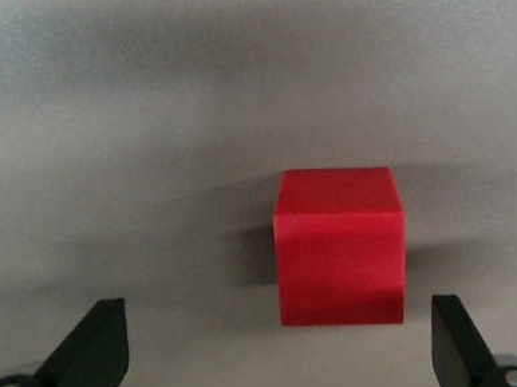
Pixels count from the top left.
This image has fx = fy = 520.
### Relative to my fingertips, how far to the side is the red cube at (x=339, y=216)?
Right 0.018 m.

